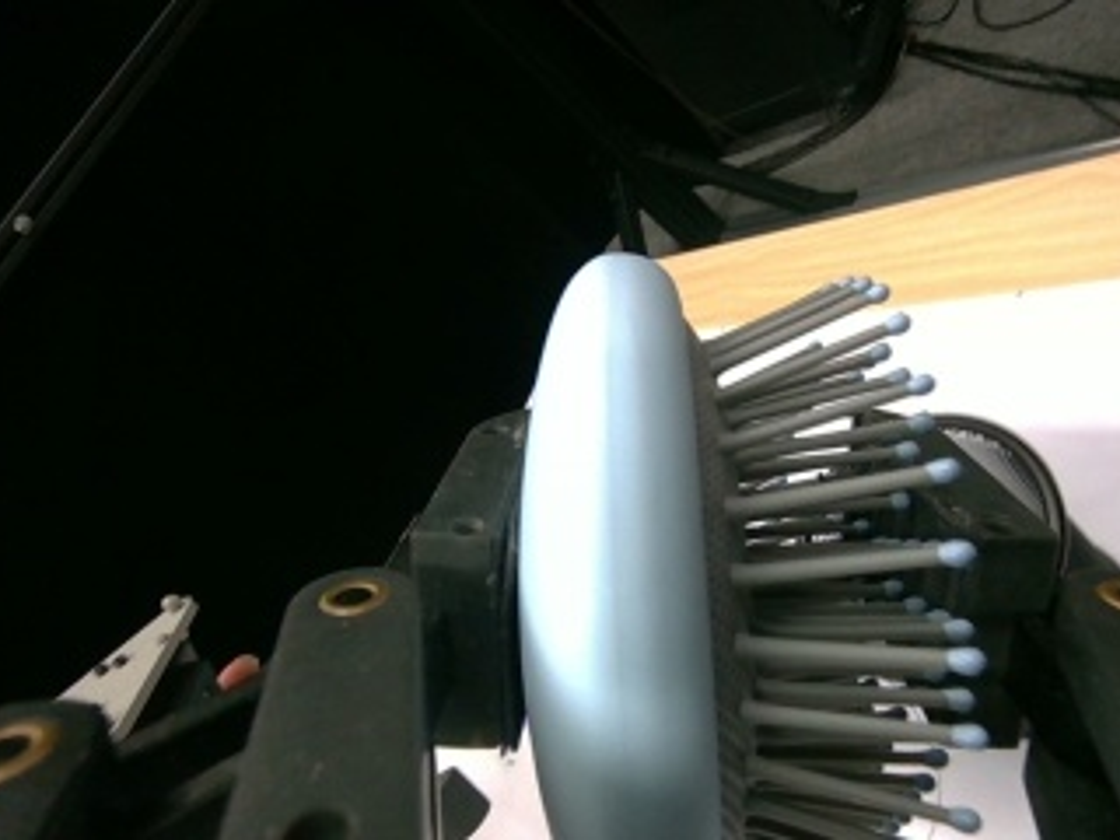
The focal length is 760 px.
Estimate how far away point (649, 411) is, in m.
0.07
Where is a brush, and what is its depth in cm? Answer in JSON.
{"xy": [754, 673], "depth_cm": 7.8}
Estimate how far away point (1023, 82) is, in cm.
135.7
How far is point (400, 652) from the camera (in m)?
0.06
